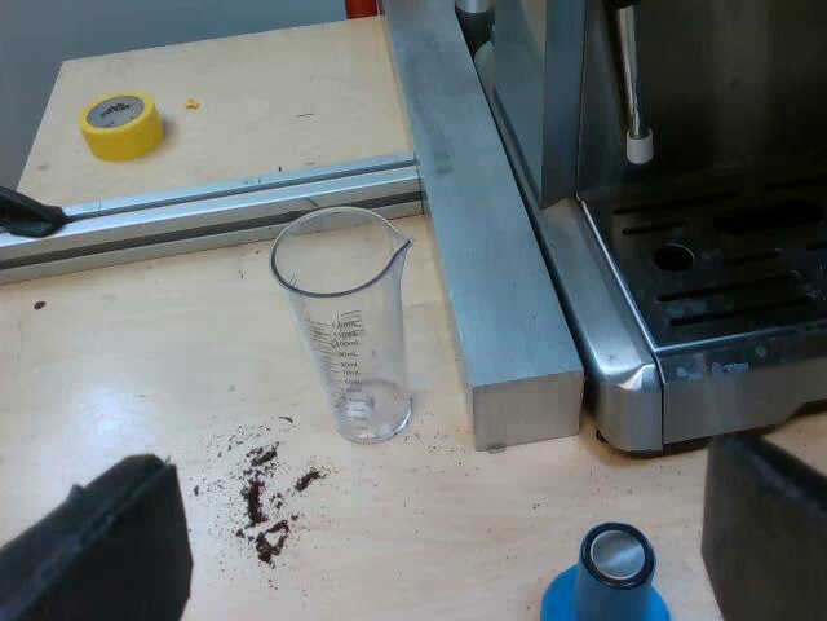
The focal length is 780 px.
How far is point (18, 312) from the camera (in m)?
0.48
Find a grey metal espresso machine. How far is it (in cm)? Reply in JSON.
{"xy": [662, 123], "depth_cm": 39.2}
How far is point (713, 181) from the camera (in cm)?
41.3
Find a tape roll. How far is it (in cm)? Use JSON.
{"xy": [122, 128], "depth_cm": 56.3}
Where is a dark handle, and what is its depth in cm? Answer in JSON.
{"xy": [23, 216], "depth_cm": 48.7}
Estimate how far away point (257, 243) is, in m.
0.50
